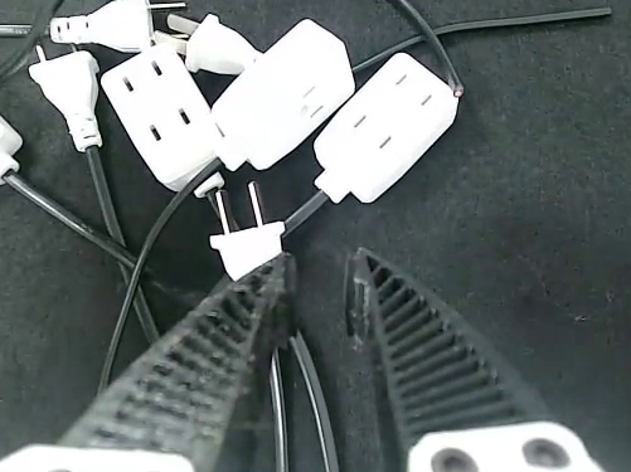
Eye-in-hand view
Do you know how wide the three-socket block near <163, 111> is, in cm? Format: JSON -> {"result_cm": 3.0}
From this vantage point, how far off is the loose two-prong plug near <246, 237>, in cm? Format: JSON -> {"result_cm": 19.2}
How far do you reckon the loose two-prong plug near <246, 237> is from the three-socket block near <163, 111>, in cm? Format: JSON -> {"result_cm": 5.7}
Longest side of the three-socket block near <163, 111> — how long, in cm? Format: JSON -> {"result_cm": 5.1}
